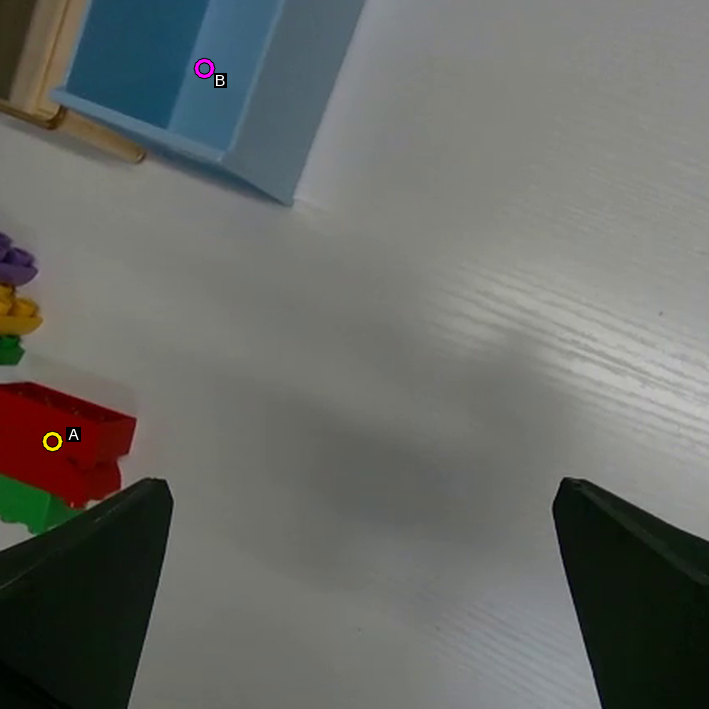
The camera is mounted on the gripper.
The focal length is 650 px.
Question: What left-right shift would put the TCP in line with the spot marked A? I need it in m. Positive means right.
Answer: -0.14

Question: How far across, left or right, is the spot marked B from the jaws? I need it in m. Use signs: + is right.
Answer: -0.07

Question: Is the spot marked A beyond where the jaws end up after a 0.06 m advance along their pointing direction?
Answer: yep

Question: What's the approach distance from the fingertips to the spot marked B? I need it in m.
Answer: 0.23

